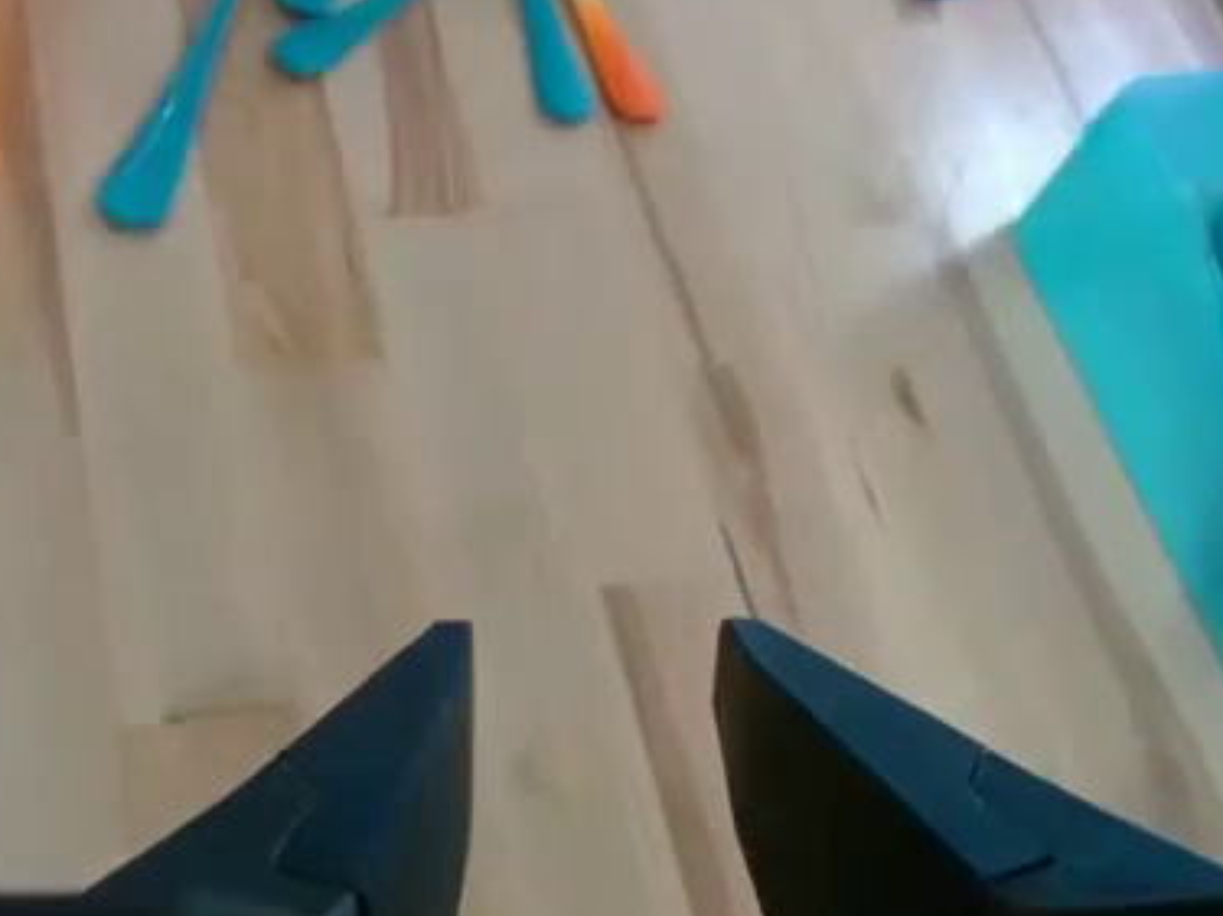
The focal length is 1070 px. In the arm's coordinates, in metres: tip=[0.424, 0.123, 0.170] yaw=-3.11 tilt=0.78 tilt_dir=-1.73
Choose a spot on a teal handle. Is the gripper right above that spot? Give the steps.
Teal handle: at (145, 177)
Where the gripper would land: (426, 837)
Gap right in the picture ~ -0.091 m
Gap up in the picture ~ 0.182 m
Picture right, in the arm's axes = (cos(yaw), sin(yaw)) = (cos(-3.11), sin(-3.11)) = (-1.000, -0.032)
Picture up, in the arm's axes = (-sin(yaw), cos(yaw)) = (0.032, -1.000)
Move = gap right * picture right + gap up * picture up = -0.091 * (-1.000, -0.032) + 0.182 * (0.032, -1.000) = (0.097, -0.179) m
Target = tip + move = (0.424, 0.123) + (0.097, -0.179) = (0.521, -0.056) m
Distance to move = sqrt(0.097**2 + (-0.179)**2) = 0.204 m
Lined up (within 0.02 m)? 0.204 >= 0.02, so no
